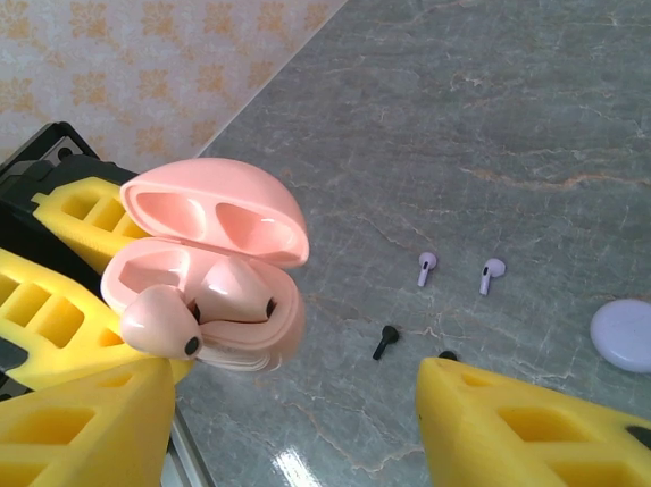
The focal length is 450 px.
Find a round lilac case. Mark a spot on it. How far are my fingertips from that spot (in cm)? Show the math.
Where the fingertips would meet: at (294, 377), depth ~ 9.3 cm
Round lilac case: at (627, 334), depth ~ 29.8 cm
Ahead = object depth - fingertip depth = 29.8 - 9.3 = 20.5 cm
Right of the fingertips ~ 22.6 cm
Down from the fingertips ~ 4.9 cm
Distance = sqrt(ahead**2 + right**2 + down**2) = sqrt(20.5**2 + 22.6**2 + 4.9**2) = 30.9 cm
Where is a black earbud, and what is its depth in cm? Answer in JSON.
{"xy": [385, 339], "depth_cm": 39.3}
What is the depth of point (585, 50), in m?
0.45
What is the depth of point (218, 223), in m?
0.11
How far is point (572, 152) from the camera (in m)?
0.40
